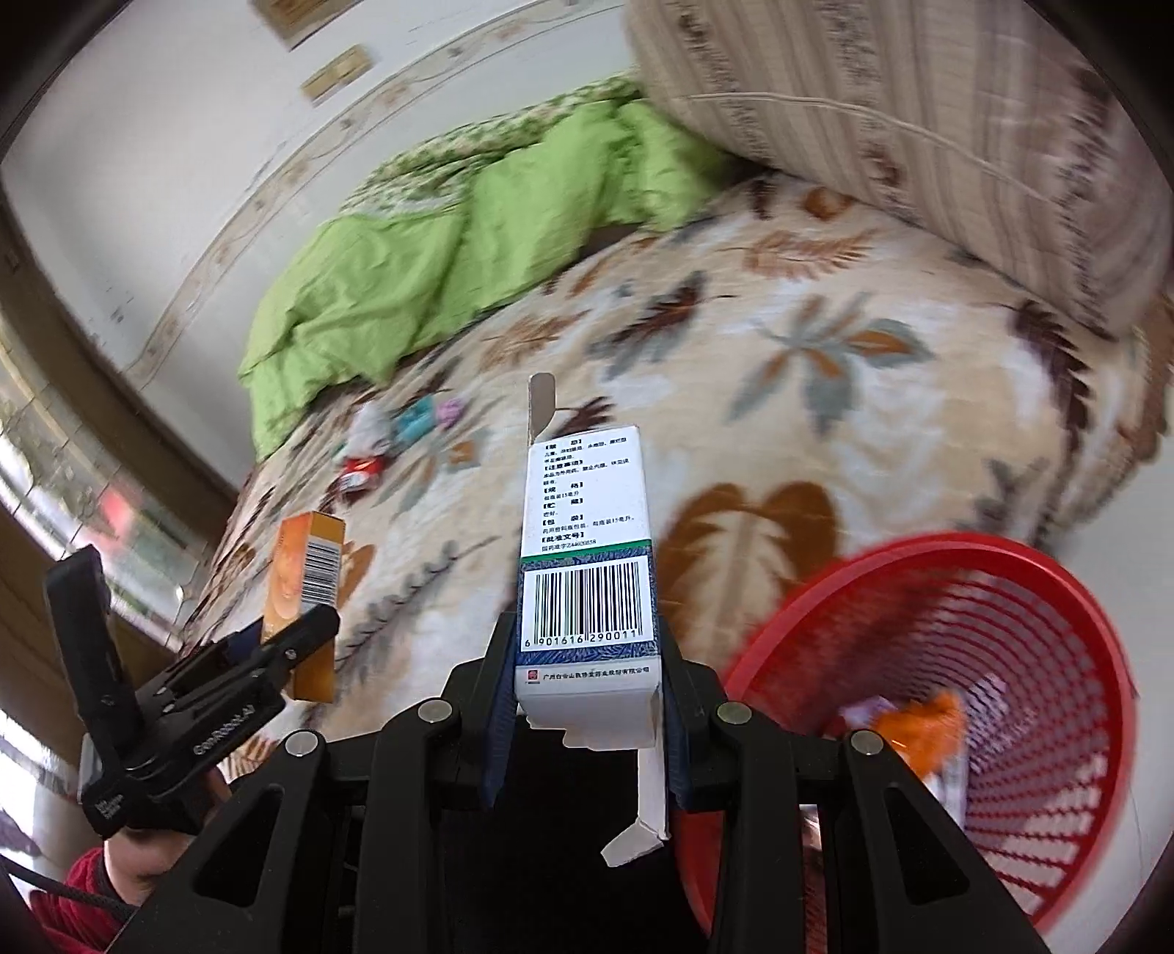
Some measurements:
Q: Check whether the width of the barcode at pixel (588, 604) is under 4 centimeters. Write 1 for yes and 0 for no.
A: 1
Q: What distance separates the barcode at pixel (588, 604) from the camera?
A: 10.4 centimeters
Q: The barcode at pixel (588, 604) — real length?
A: 3.1 centimeters
